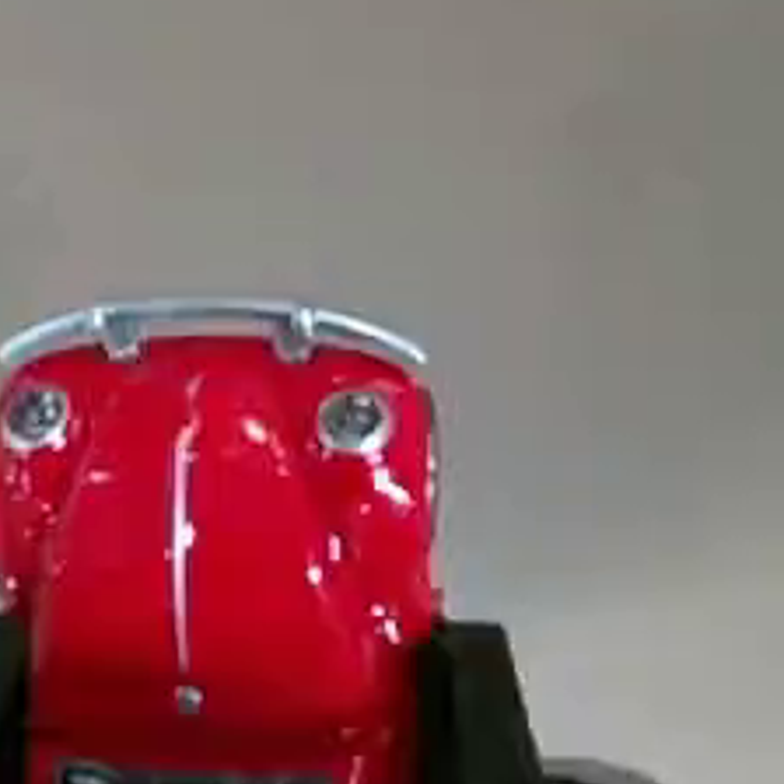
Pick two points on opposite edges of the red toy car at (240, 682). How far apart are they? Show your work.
Real span ≈ 3.6 cm
Edges: (34, 684), (412, 681)
Apparent span = √((412 − 34)² + (684 − 681)²) = 378 px
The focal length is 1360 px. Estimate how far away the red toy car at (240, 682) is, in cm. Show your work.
Depth = focal length × real span ÷ apparent span = 1360 × 3.6 ÷ 378 = 13.0 cm
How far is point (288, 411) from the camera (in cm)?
13.4
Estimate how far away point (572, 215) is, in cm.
25.3
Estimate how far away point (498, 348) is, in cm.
26.9
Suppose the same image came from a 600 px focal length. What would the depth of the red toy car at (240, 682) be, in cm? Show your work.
Depth = focal length × real span ÷ apparent span = 600 × 3.6 ÷ 378 = 5.7 cm
